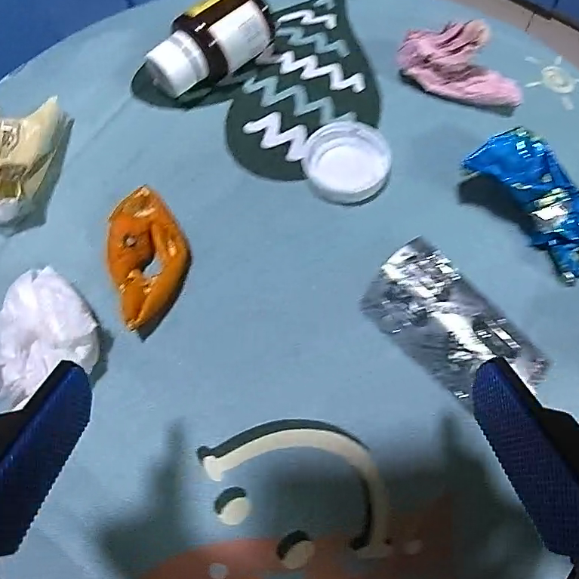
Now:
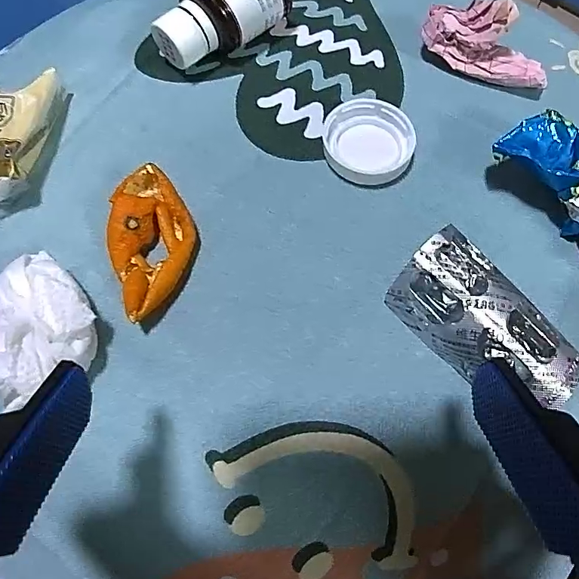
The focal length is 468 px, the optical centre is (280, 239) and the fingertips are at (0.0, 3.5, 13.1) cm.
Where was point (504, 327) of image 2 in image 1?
[469, 331]
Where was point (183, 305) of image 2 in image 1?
[177, 314]
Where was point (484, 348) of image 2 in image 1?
[448, 350]
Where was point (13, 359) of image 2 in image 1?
[22, 364]
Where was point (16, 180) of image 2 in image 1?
[23, 201]
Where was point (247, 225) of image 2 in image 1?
[234, 241]
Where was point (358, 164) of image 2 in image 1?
[336, 183]
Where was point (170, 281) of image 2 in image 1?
[164, 293]
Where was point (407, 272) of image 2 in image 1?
[377, 282]
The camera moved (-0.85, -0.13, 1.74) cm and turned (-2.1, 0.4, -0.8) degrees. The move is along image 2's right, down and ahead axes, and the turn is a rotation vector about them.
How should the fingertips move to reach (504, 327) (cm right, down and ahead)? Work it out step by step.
In image 1: (469, 331)
Lens distortion: too large to triangulate
Depth by eye ≈ 14.0 cm
Right of the camera ≈ 7.4 cm
Down from the camera ≈ 2.9 cm
From the fingertips = (right, down, depth) − fingertips = (7.4, 2.9, 14.0) − (0.0, 3.5, 13.1) = (7.4, -0.6, 0.9) cm
Between the fingers? no
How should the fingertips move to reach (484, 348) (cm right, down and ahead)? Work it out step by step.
In image 1: (448, 350)
Lens distortion: too large to triangulate
Depth by eye ≈ 14.3 cm
Right of the camera ≈ 6.8 cm
Down from the camera ≈ 3.6 cm
From the fingertips = (right, down, depth) − fingertips = (6.8, 3.6, 14.3) − (0.0, 3.5, 13.1) = (6.8, 0.1, 1.2) cm
Between the fingers? no
